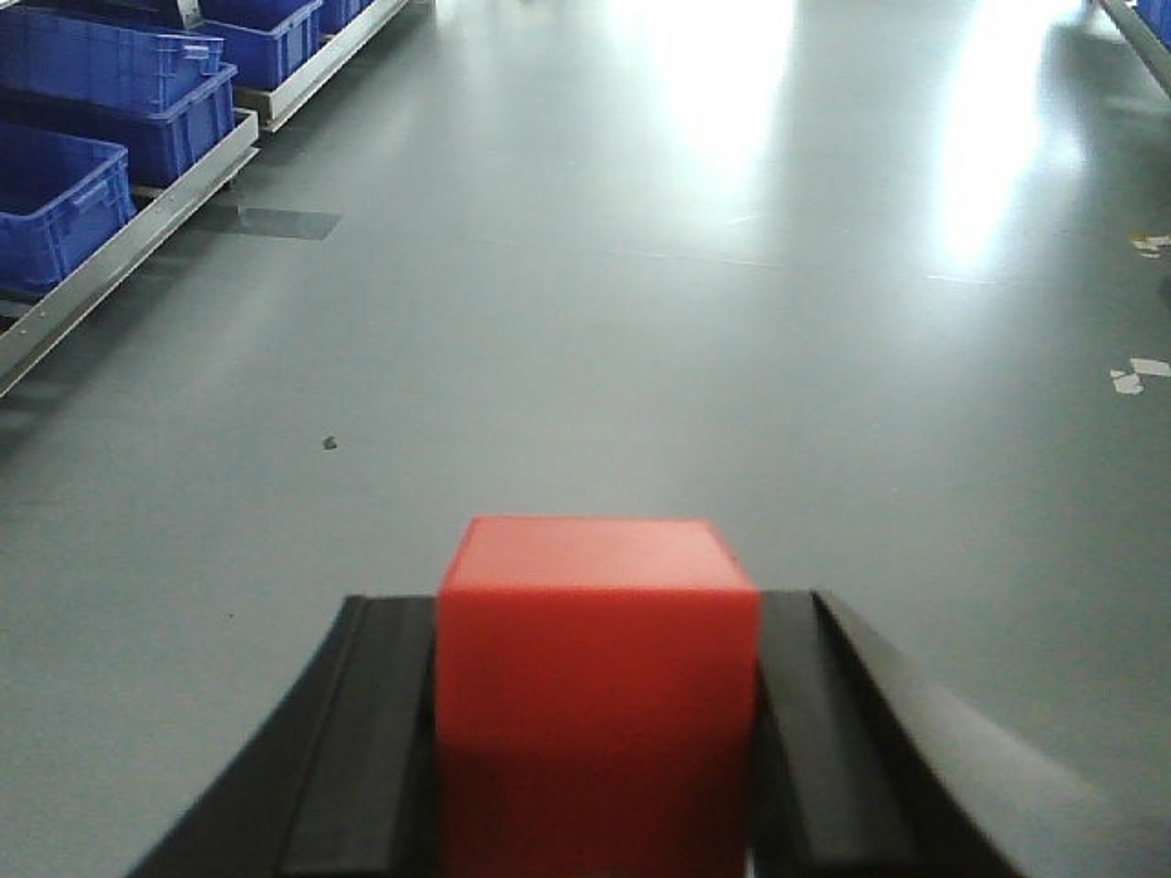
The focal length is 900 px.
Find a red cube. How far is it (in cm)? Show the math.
Pixel: (595, 659)
Opposite edges: (436, 697), (754, 697)
Size in the image = 754 - 436 = 318 px
Actual size: about 3.4 cm
Distance = focal length * actual size / size in the image = 900 * 3.4 / 318 = 9.6 cm
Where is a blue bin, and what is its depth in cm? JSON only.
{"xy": [46, 233], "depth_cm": 161.6}
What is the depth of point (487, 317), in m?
1.973
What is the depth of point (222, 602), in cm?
139.3
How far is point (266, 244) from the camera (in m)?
2.244
